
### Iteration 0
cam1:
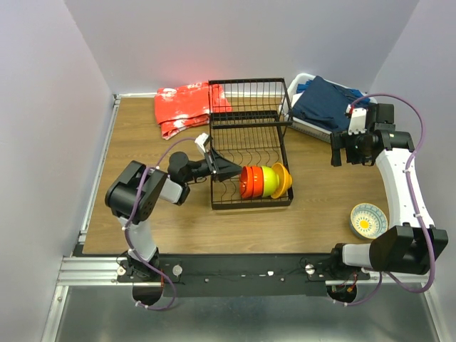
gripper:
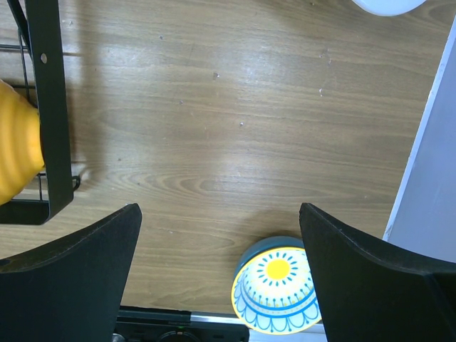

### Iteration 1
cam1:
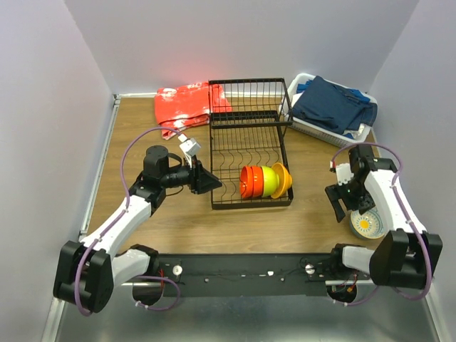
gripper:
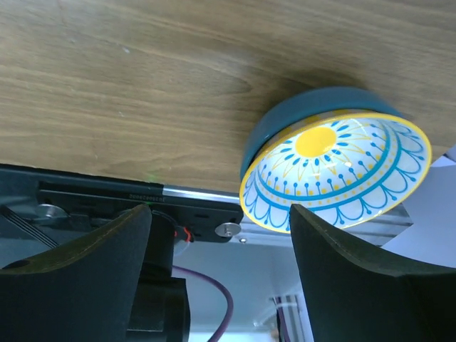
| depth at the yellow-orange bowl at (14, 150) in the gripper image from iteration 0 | 219 millimetres |
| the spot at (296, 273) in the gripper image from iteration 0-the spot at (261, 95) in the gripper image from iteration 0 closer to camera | The spot at (261, 95) in the gripper image from iteration 0 |
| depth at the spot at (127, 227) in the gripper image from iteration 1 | 114 millimetres |
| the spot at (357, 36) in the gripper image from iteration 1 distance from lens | 168 millimetres |
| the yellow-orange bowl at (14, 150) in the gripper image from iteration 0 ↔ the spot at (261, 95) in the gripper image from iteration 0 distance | 235 millimetres |
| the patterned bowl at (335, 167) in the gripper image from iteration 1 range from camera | 230 millimetres |
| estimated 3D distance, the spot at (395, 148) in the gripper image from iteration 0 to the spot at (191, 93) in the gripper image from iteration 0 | 250 millimetres |
